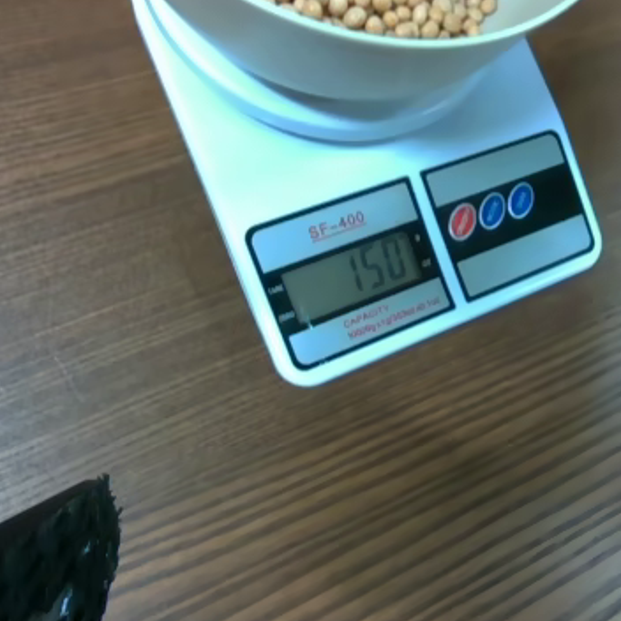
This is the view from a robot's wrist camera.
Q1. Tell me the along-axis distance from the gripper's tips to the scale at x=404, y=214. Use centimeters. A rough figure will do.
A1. That'd be 15 centimeters.

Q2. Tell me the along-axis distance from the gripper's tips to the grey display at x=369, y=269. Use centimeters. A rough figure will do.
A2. That'd be 13 centimeters.

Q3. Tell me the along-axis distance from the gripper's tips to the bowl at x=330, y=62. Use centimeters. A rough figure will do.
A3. That'd be 10 centimeters.

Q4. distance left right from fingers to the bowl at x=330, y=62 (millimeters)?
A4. Approximately 17 millimeters to the left.

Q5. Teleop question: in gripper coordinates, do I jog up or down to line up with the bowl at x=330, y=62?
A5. You'd move up.

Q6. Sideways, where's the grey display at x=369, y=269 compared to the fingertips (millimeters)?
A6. Approximately 10 millimeters to the left.

